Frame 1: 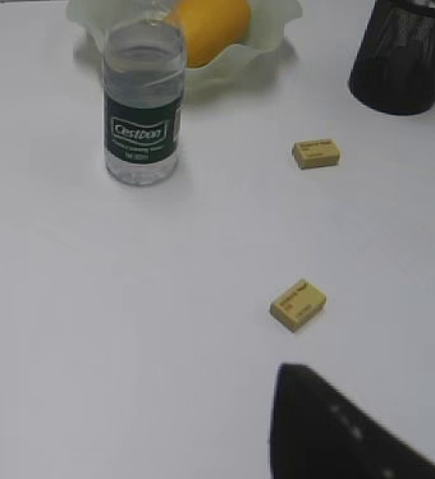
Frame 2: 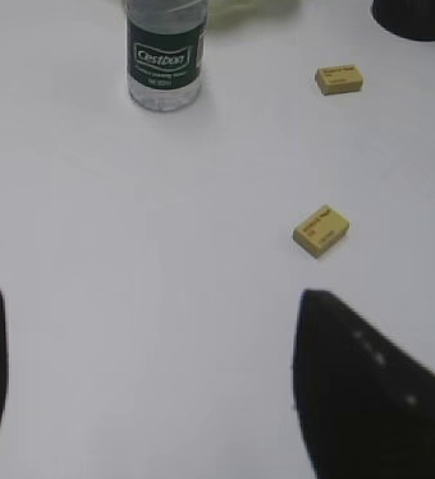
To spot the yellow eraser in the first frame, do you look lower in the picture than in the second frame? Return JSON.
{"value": "yes"}
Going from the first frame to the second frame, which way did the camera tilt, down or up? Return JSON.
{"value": "down"}
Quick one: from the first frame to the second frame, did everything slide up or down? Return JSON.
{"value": "up"}
